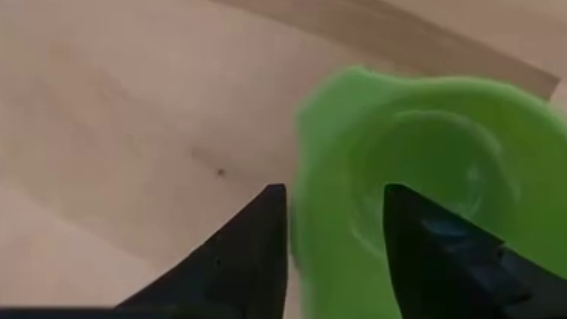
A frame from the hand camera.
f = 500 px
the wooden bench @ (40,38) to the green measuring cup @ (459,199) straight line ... 128mm.
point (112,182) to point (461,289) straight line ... 111mm.
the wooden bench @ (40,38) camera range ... 145mm.
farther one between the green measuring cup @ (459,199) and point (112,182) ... Point (112,182).
